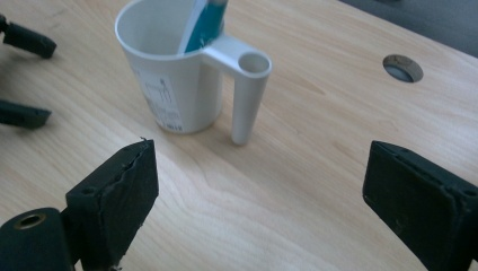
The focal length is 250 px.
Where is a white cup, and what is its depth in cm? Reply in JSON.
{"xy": [179, 78], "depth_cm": 16.6}
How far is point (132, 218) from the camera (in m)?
0.075
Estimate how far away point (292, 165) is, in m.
0.226
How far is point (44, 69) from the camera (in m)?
0.266
